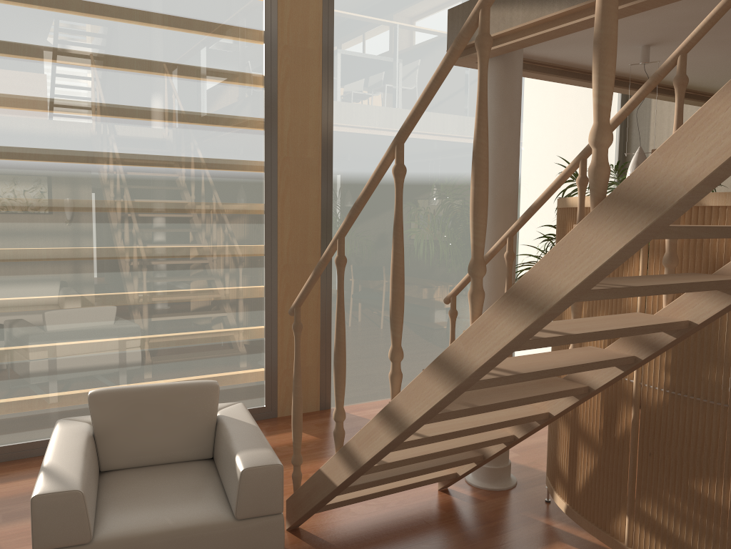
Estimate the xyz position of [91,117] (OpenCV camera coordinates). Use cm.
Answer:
(-173, -99, 399)

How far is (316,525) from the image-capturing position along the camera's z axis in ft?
10.3

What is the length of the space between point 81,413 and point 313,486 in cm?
207

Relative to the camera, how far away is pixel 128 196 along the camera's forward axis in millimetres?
4142

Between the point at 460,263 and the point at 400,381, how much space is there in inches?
137

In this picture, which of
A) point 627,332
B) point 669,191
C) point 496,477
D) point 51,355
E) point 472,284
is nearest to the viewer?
point 669,191

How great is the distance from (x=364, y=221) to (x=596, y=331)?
323 cm

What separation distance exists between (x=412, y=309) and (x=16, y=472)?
311 cm

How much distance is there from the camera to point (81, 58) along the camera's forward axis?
12.9ft

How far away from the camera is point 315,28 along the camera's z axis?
4713 mm

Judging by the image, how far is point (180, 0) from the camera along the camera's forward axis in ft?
13.8

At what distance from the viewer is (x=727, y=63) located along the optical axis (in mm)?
3803

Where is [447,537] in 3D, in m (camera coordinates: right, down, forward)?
(0.40, 1.27, 3.05)

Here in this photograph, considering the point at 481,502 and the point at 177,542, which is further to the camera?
the point at 481,502

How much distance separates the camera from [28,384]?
3.94 meters

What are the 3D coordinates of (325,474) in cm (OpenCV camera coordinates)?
(-17, 85, 270)

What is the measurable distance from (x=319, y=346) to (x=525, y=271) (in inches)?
88.7

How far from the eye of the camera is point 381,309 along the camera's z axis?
5.25 metres

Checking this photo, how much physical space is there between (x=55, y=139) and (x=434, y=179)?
2.92m

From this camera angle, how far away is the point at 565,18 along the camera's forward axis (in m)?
2.91

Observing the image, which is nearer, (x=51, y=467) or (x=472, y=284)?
(x=472, y=284)

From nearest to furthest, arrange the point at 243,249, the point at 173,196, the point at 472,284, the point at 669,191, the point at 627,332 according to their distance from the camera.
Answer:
1. the point at 669,191
2. the point at 472,284
3. the point at 627,332
4. the point at 173,196
5. the point at 243,249

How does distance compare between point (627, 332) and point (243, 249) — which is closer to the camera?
point (627, 332)
